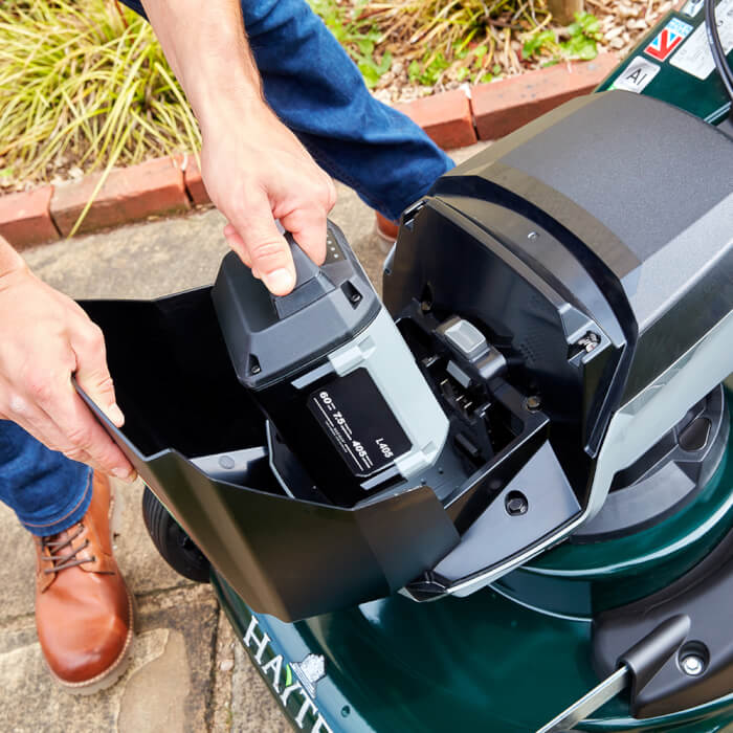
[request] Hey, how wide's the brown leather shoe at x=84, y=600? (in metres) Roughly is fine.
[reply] 0.10 m wide.
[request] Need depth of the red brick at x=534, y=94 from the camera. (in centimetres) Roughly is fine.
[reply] Maybe 170 cm.
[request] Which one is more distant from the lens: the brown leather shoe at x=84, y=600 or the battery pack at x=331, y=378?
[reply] Farther: the brown leather shoe
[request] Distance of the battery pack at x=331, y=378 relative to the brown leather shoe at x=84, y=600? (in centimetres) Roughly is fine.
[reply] My estimate is 59 cm.
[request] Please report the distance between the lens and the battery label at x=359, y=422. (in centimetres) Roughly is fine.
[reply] Estimated at 83 cm.
